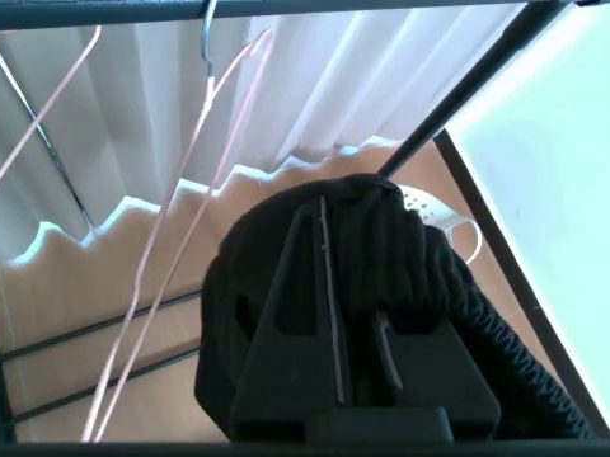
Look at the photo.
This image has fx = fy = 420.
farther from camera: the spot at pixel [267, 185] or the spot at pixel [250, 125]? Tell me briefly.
The spot at pixel [267, 185].

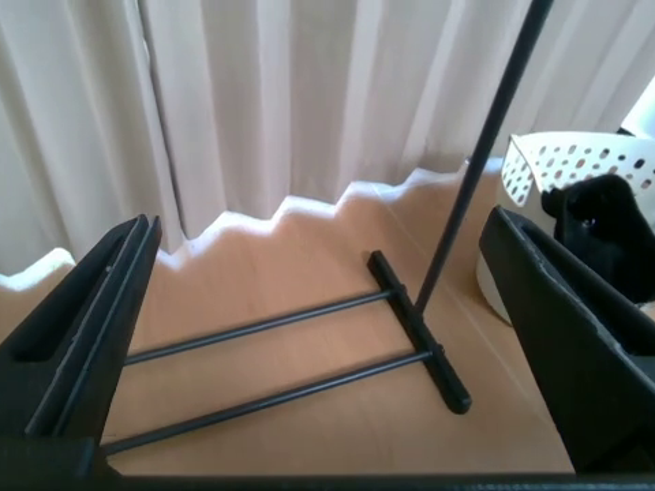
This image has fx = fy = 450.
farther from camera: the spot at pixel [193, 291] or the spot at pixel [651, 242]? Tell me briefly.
The spot at pixel [193, 291].

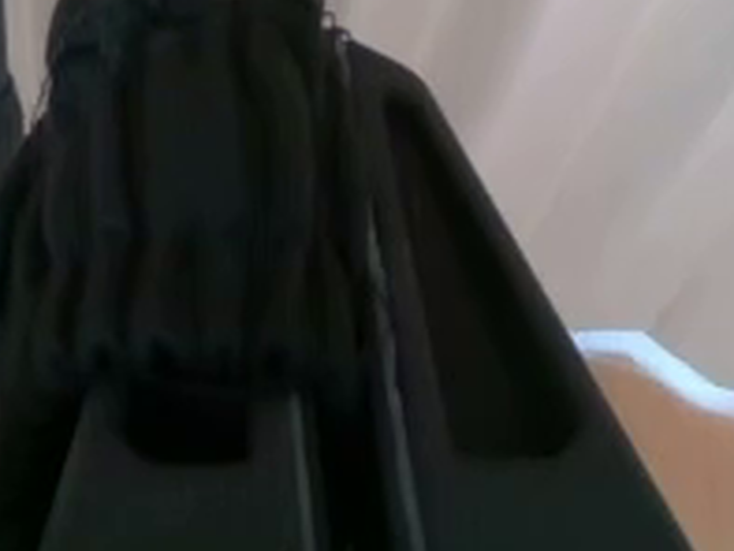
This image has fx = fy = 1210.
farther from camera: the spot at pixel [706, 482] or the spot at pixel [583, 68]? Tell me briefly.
The spot at pixel [706, 482].

